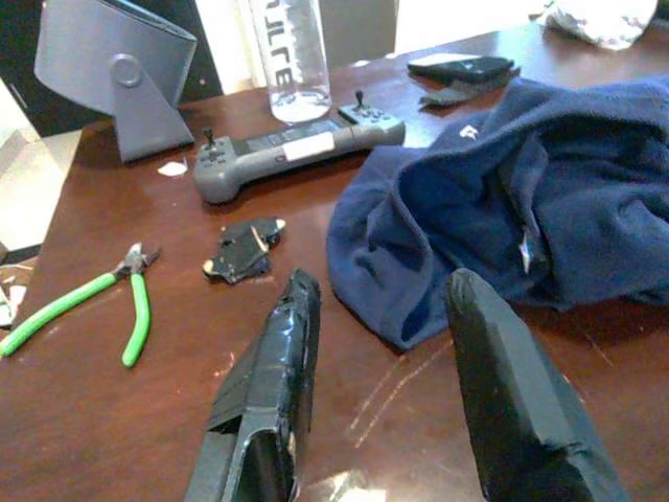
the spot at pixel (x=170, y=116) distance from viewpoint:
45.8 cm
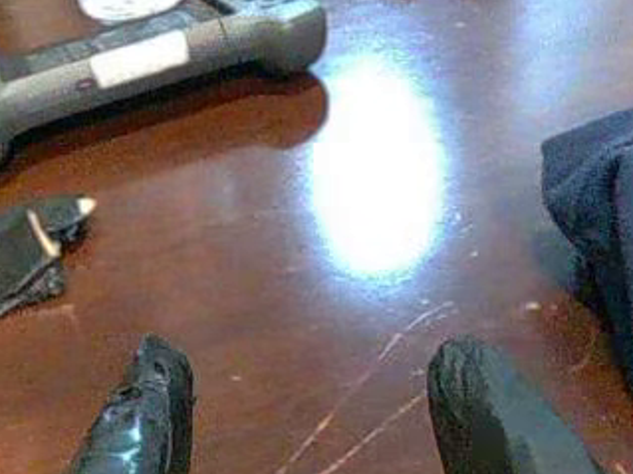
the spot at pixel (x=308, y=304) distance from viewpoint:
28.8 cm
